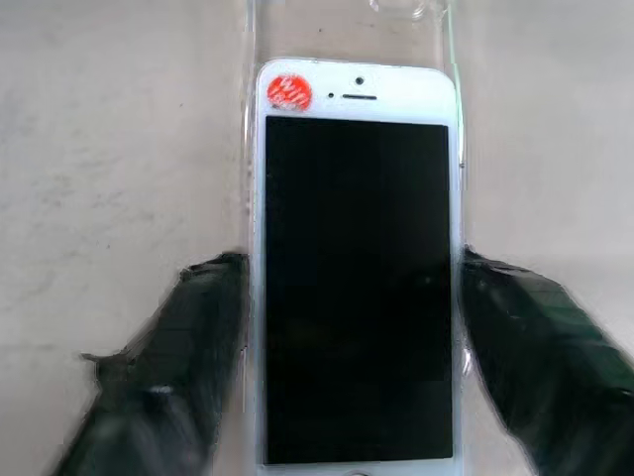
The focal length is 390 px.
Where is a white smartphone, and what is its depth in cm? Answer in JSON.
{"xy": [358, 243], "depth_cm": 9.7}
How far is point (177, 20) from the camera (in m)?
0.099
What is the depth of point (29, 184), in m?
0.096
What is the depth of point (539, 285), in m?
0.074
